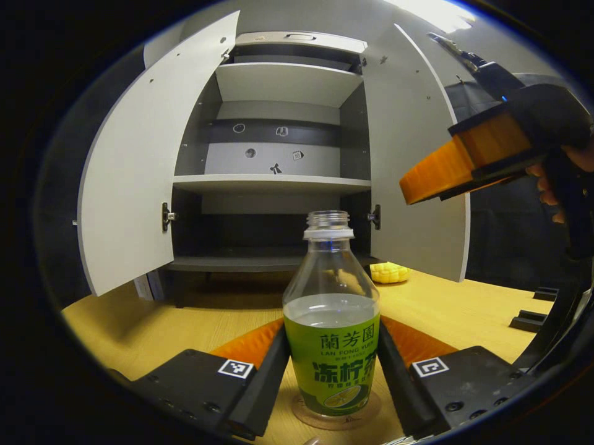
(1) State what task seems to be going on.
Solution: Grasping a drink bottle
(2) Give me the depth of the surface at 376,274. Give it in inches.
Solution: Looks like 21.7 inches.
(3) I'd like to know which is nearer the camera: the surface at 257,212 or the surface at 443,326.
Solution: Pretty sure it's the surface at 443,326.
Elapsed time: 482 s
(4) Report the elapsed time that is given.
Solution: The elapsed time is 482 s.
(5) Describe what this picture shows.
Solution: A gripper with orange fingers is around an uncapped, green-labelled bottle on a yellowish wooden table, with an open white-doored cabinet behind it and another orange-fingered gripper at the right.
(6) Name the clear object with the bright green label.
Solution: It is a plastic drink bottle.
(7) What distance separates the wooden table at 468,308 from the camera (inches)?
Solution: Somewhere near 11.8 inches.
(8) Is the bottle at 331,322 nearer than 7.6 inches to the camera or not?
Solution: yes
